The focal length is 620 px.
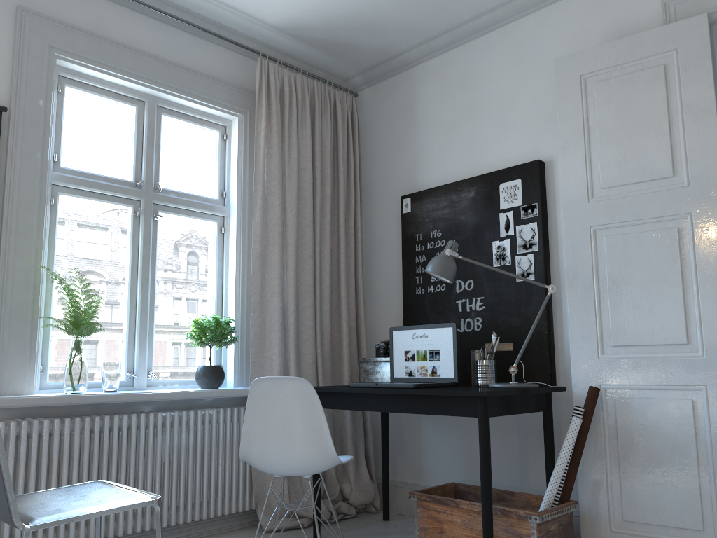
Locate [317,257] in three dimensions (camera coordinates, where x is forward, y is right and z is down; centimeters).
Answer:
(370, -24, -14)

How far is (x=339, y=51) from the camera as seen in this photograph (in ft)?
12.8

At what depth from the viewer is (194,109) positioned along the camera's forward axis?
3.59 meters

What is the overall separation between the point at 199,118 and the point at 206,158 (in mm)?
232

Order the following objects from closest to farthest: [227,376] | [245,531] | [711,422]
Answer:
[711,422]
[245,531]
[227,376]

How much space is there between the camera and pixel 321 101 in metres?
3.92

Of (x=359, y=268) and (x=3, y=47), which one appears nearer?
(x=3, y=47)

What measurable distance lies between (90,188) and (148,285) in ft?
1.85

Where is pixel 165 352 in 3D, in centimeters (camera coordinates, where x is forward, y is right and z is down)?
(336, -104, 39)

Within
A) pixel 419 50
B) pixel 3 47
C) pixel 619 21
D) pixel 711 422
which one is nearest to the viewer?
pixel 711 422

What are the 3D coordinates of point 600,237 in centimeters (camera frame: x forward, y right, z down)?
(283, 110, -20)

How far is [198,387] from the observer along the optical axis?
3.42 m

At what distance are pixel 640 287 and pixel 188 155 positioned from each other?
98.2 inches

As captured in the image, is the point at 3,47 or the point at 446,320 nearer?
the point at 3,47

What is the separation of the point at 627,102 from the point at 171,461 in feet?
9.02

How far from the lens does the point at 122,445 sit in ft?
9.43

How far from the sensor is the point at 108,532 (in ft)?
9.16

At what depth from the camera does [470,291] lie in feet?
11.2

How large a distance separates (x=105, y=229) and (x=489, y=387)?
82.1 inches

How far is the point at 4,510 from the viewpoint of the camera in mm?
1700

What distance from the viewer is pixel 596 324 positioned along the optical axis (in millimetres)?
2795

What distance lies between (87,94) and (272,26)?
1.11 metres

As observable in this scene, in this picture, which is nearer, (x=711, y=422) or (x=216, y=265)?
(x=711, y=422)
